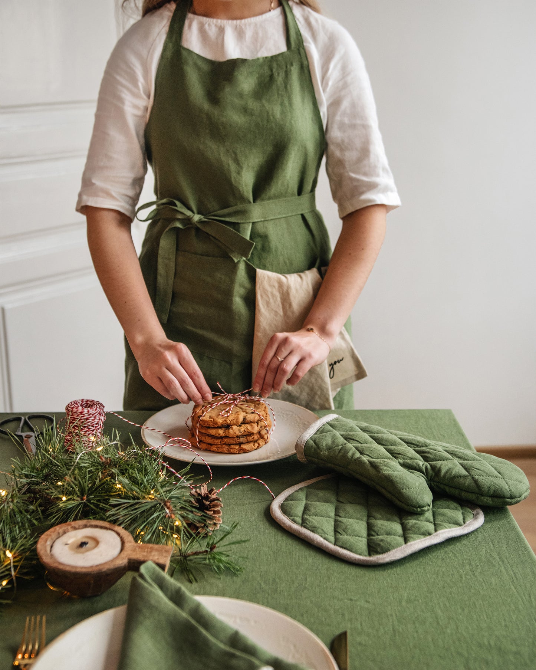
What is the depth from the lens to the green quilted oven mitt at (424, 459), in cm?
77.8
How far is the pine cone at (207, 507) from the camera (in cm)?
72.4
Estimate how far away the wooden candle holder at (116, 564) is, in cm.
59.2
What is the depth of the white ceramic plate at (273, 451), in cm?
95.7
